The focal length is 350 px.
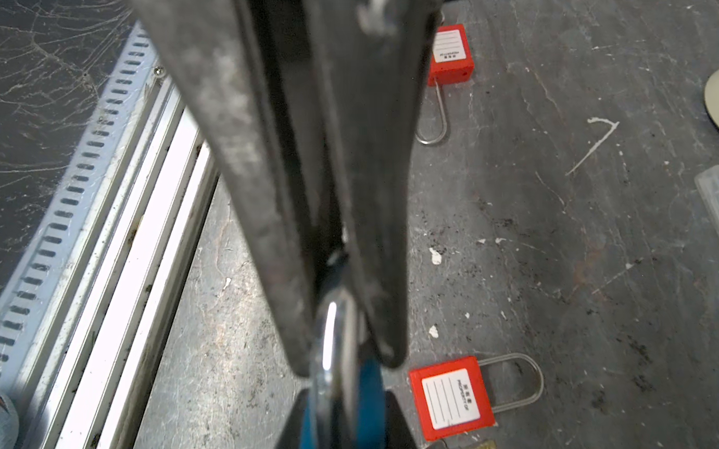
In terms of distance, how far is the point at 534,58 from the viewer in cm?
32.9

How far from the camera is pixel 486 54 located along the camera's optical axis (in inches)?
13.05

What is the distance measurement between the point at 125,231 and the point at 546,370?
0.340 meters

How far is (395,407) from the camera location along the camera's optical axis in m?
0.086

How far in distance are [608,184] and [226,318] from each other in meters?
0.318

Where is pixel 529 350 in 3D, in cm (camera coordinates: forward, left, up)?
(25.9, -11.9, -8.3)

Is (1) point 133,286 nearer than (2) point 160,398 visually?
No

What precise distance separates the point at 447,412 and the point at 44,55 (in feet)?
1.587

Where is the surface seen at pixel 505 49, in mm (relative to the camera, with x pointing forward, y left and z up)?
(332, -138, 156)

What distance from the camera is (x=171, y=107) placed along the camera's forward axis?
32.3 centimetres

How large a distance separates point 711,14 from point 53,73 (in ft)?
2.106

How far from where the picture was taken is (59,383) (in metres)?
0.258

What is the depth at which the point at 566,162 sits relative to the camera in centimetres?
29.8

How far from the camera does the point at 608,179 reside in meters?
0.293

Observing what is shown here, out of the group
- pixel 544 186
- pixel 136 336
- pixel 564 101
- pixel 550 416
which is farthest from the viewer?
pixel 564 101

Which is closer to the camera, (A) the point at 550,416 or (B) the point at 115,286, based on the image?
(A) the point at 550,416

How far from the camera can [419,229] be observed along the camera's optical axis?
11.22 inches

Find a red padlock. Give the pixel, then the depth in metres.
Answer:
(452,403), 0.232 metres
